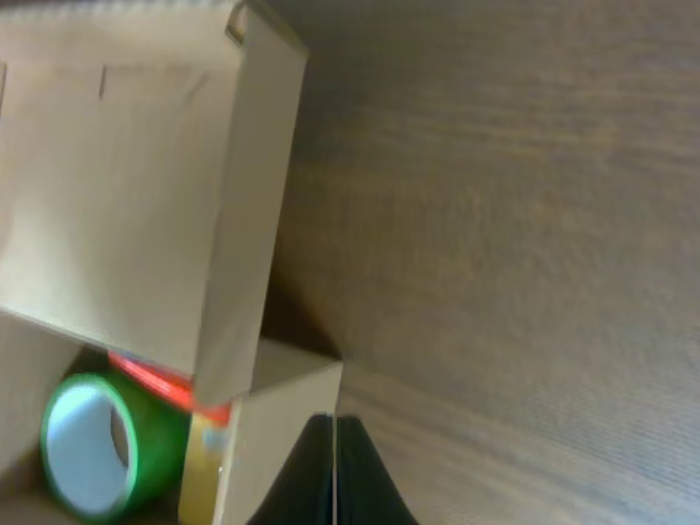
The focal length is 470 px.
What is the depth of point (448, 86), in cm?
25.3
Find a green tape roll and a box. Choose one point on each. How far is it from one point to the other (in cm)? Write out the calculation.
Green tape roll: pixel (99, 487), depth ≈ 31.7 cm
Box: pixel (102, 111), depth ≈ 22.6 cm
Gap across the image ≈ 23.0 cm
Depth gap = 31.7 − 22.6 = 9.1 cm
Total distance = √(gap across the image² + depth gap²) = √(23.0² + 9.1²) = 24.7 cm
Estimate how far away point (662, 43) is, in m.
0.21
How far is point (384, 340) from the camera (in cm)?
26.5
